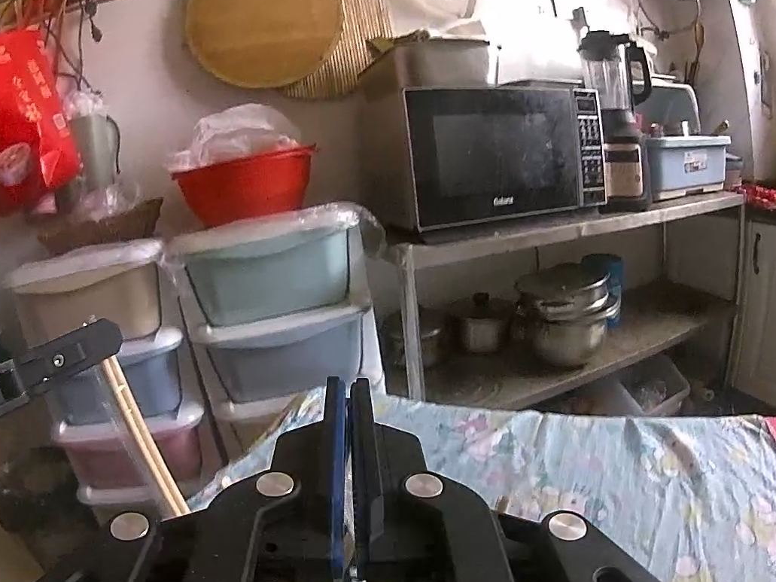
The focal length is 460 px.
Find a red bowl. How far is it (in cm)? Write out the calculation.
Pixel: (268, 183)
Endpoints: (185, 200), (310, 175)
Size in the image = √((310 − 185)² + (200 − 175)²) = 127 px
Actual size ≈ 23.6 cm
Distance = focal length × actual size ÷ size in the image = 460 × 23.6 ÷ 127 = 85.5 cm
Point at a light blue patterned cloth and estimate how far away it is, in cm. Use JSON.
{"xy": [698, 499], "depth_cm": 35.3}
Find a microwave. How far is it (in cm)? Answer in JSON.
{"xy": [444, 156], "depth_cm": 78.9}
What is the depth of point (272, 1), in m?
0.95
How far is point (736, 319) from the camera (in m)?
1.07
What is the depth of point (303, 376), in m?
0.84
